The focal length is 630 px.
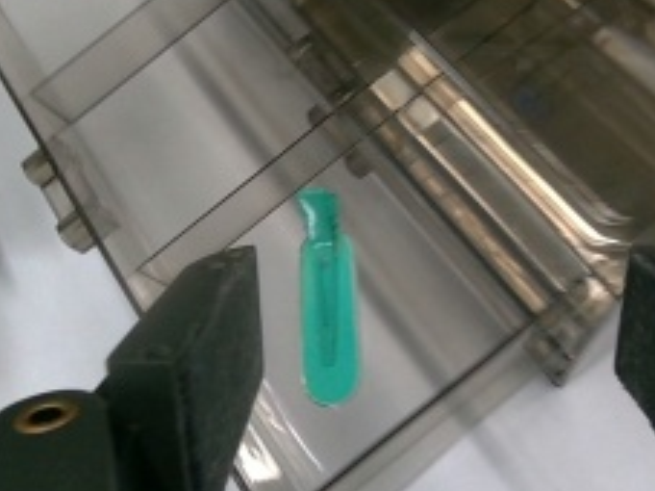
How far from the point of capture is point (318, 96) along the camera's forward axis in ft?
0.883

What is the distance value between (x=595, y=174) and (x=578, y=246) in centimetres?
3.0

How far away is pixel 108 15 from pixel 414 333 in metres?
0.219

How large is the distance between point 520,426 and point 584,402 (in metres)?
0.022

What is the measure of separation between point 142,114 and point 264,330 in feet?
0.392

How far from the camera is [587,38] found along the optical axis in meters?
0.245

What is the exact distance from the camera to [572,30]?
0.248 m

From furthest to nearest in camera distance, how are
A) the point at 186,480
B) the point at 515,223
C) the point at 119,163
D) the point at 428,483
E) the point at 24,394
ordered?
the point at 119,163 > the point at 24,394 > the point at 515,223 > the point at 428,483 > the point at 186,480

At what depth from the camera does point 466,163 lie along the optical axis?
238 millimetres

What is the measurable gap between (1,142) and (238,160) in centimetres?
11.7

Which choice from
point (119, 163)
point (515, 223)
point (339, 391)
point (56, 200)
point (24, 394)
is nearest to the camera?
point (339, 391)

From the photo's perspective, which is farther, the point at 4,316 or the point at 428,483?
the point at 4,316

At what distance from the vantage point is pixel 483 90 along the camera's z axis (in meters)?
0.248

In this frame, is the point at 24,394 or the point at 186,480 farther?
the point at 24,394

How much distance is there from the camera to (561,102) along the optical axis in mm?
238

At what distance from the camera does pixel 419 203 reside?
238 millimetres

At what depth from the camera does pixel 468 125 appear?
0.244 metres

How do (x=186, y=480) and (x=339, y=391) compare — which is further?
(x=339, y=391)

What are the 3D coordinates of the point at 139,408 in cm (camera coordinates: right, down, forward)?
(-2.0, 1.7, 6.9)

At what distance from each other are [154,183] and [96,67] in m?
0.080

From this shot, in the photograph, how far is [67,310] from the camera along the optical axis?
26.1cm

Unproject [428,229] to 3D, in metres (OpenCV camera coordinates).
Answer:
(0.039, -0.006, 0.234)

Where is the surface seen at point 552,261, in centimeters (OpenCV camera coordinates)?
(8.0, 0.6, 21.6)
